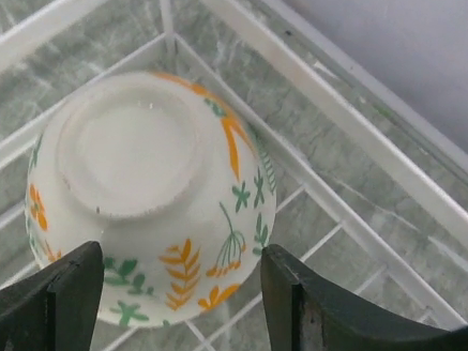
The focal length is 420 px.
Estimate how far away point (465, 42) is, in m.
0.25
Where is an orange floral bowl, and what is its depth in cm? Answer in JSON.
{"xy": [148, 169], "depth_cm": 14.8}
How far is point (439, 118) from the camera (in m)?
0.28
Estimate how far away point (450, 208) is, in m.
0.14
